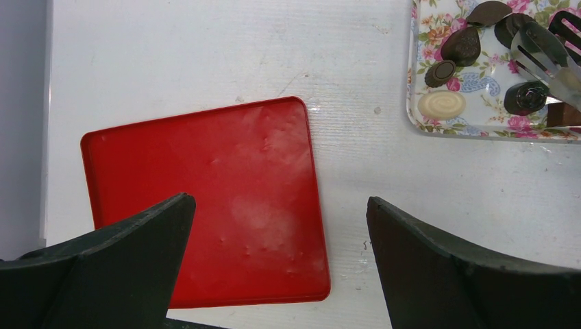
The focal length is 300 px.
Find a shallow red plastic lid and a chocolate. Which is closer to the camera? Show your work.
Shallow red plastic lid: at (229, 154), depth: about 30.7 cm
Chocolate: at (460, 48), depth: about 24.9 cm
Compare the depths: 24.9 < 30.7
Closer: chocolate
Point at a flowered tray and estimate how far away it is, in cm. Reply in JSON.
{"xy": [483, 81], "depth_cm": 26.3}
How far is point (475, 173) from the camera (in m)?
0.271
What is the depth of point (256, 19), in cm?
29.7
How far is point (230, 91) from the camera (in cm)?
30.5
